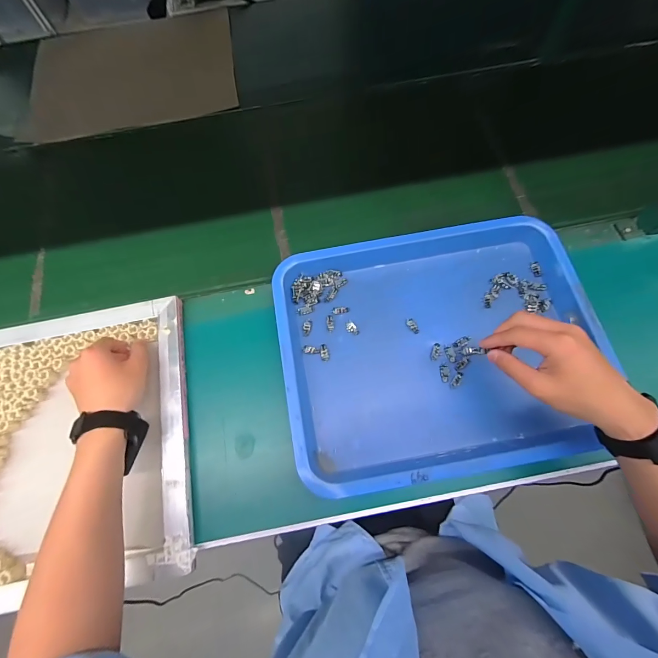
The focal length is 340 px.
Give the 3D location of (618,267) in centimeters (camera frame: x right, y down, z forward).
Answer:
(52.1, -11.0, 60.2)

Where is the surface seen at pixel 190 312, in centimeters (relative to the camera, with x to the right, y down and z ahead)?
(-21.7, -2.6, 52.4)

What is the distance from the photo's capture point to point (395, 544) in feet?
1.683

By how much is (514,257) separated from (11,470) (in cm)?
80.9

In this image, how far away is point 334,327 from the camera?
1.650 ft

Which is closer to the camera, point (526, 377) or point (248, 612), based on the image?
point (526, 377)

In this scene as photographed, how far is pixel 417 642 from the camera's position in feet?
0.742

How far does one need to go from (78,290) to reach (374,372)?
0.504m

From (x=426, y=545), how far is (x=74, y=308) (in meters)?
0.638

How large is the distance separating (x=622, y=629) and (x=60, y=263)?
801 mm

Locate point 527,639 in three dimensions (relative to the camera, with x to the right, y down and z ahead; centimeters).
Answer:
(12.9, 20.1, 21.7)

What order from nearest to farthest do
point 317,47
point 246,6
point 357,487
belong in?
1. point 357,487
2. point 246,6
3. point 317,47

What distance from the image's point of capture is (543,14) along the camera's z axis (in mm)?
673

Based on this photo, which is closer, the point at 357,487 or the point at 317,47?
the point at 357,487

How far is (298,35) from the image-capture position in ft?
2.942

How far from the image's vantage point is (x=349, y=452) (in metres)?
0.450

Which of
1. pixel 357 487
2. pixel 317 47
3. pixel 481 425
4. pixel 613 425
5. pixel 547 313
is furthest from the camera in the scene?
pixel 317 47

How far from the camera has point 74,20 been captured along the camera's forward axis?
175.6 centimetres

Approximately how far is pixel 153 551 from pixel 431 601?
0.329 meters

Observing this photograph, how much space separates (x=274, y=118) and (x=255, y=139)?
0.065m

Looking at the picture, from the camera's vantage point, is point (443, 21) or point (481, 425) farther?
point (443, 21)

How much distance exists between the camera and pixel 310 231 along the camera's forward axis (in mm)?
791

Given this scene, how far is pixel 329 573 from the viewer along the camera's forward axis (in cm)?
50.1
